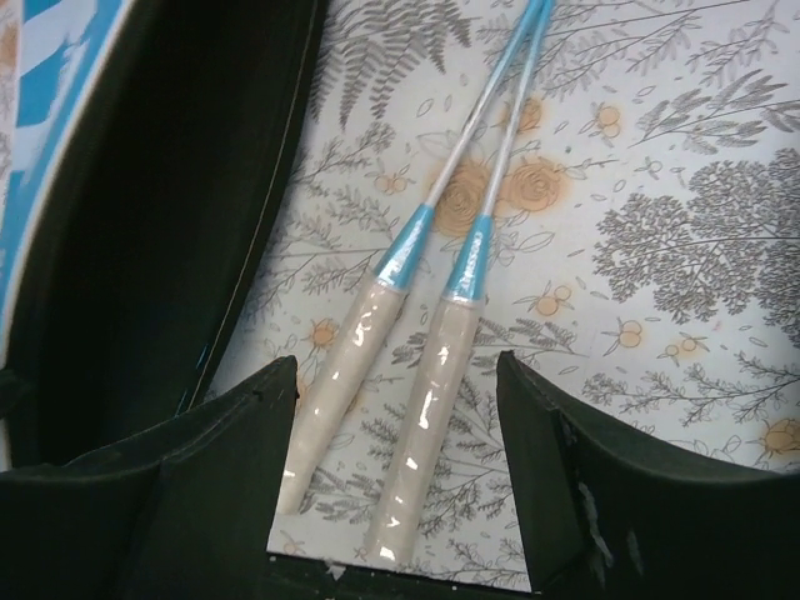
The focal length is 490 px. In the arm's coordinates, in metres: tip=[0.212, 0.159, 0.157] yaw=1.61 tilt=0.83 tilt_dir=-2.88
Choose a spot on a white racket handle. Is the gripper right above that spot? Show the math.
White racket handle: at (373, 313)
Going straight down, the gripper lands at: (453, 324)
Offset right in the image ≈ -0.045 m
Offset up in the image ≈ 0.005 m
Image right, in the arm's axes = (cos(yaw), sin(yaw)) = (cos(1.61), sin(1.61)) = (-0.039, 0.999)
Image up, in the arm's axes = (-sin(yaw), cos(yaw)) = (-0.999, -0.039)
Move = offset right × image right + offset up × image up = -0.045 × (-0.039, 0.999) + 0.005 × (-0.999, -0.039) = (-0.003, -0.045) m
Target = tip + move = (0.212, 0.159) + (-0.003, -0.045) = (0.209, 0.114) m
Distance to move = √((-0.003)² + (-0.045)²) = 0.045 m
Lined up (within 0.02 m)? 0.045 ≥ 0.02, so no
